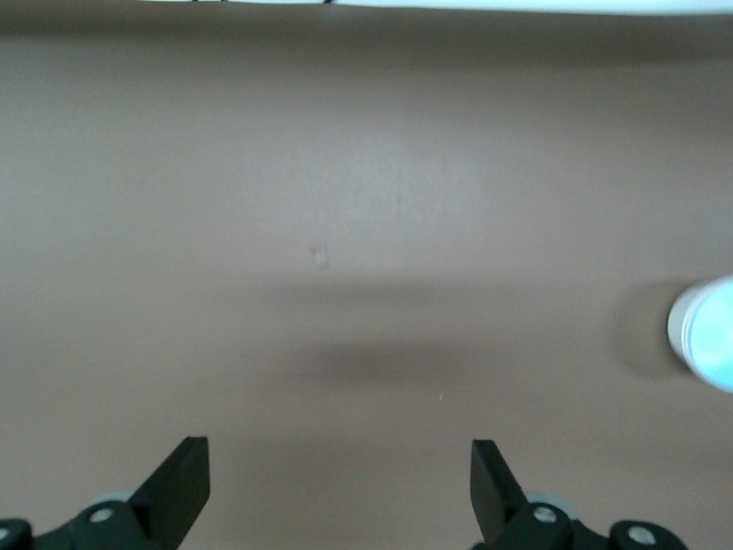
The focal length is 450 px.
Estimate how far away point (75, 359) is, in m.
0.550
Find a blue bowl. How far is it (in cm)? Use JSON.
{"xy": [708, 335], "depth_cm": 47.0}
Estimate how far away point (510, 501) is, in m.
0.113
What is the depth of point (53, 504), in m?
0.574
